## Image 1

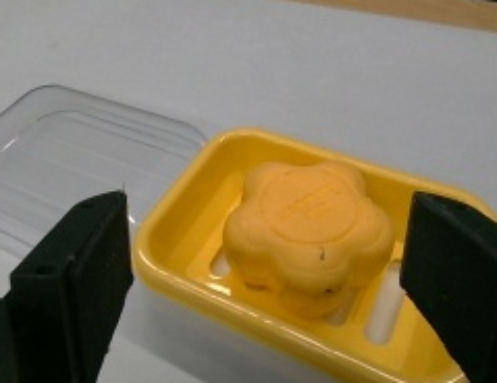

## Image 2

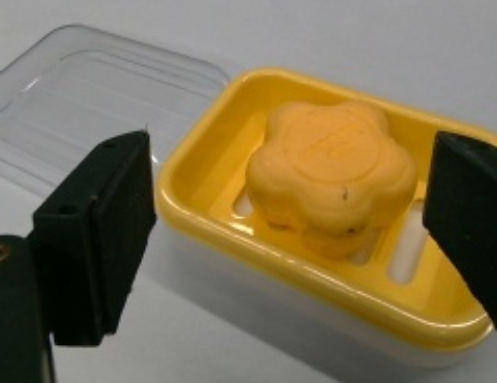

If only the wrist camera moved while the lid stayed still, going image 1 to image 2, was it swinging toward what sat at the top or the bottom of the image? the bottom
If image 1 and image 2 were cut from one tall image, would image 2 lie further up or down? down
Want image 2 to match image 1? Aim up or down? up
